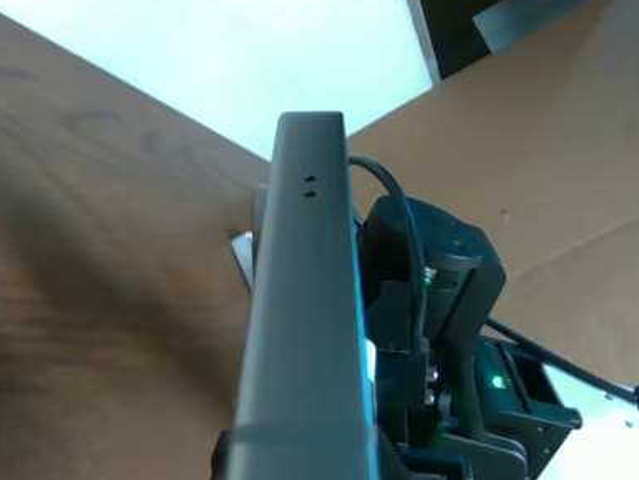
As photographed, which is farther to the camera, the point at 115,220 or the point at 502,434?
the point at 115,220

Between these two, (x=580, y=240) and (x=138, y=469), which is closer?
(x=138, y=469)

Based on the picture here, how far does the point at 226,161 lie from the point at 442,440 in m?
0.71

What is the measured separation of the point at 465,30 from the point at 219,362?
2.652 ft

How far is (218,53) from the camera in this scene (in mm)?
729

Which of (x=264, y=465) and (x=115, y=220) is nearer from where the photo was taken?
(x=264, y=465)

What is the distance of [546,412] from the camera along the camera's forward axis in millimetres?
278

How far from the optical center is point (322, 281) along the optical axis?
3.34 inches

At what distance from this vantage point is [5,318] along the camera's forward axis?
0.36 meters

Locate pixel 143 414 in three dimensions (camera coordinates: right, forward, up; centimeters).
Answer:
(-14.1, 43.1, -14.0)

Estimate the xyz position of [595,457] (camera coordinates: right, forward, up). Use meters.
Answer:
(0.149, 0.285, -0.118)

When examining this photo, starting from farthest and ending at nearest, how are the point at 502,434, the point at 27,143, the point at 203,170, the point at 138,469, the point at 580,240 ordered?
the point at 580,240 → the point at 203,170 → the point at 27,143 → the point at 138,469 → the point at 502,434

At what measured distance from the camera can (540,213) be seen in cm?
95.4

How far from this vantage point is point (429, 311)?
252 mm

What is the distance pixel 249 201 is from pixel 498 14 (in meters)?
0.60

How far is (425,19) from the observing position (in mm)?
967

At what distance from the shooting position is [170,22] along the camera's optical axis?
63.7 centimetres

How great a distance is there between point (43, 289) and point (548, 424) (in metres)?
0.35

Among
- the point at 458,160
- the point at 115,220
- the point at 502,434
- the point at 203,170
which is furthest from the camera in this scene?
the point at 458,160

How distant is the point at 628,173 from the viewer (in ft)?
3.00

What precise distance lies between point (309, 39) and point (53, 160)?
438 millimetres

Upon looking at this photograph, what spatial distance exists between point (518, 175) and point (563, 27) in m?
0.29

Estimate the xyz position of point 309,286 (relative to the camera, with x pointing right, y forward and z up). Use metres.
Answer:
(-0.002, 0.084, -0.007)
